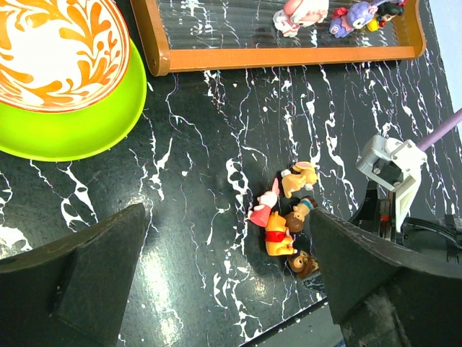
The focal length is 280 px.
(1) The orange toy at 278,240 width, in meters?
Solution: 0.03m
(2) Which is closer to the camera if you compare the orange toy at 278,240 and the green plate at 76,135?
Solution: the green plate
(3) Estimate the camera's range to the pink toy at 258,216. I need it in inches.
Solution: 12in
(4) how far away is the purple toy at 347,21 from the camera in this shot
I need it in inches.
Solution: 15in
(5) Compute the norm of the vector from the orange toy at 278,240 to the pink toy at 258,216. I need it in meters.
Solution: 0.04m
